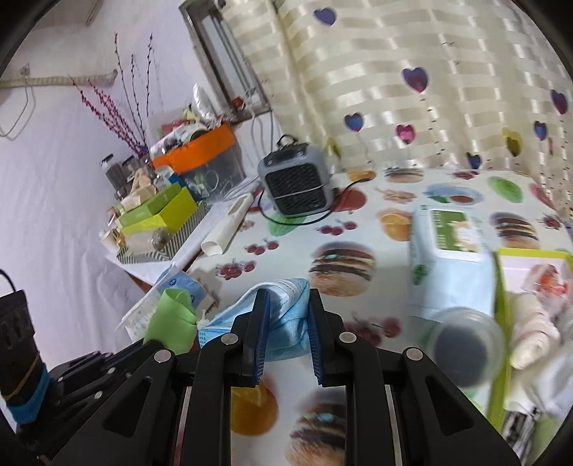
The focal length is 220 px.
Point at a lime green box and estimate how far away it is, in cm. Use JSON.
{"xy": [152, 206], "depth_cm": 51.4}
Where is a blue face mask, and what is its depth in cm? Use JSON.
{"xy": [287, 340], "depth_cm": 10.1}
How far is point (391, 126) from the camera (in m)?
0.414
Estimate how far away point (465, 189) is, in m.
0.316
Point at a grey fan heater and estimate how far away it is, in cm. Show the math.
Pixel: (293, 174)
Opposite edges: (265, 189), (328, 171)
Size in the image = √((328 − 265)² + (189 − 171)²) = 66 px
Actual size ≈ 11.6 cm
Depth = focal length × actual size ÷ size in the image = 220 × 11.6 ÷ 66 = 38.7 cm
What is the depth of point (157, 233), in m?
0.481
